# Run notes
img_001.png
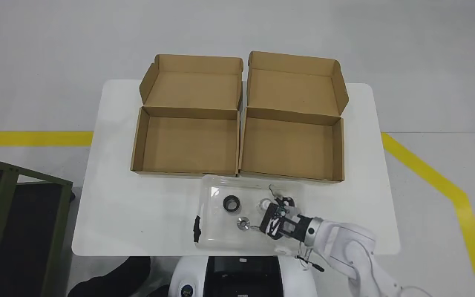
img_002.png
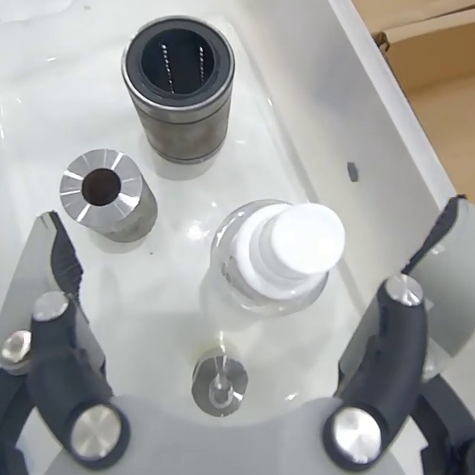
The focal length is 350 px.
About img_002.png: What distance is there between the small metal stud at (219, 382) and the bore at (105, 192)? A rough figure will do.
10 centimetres

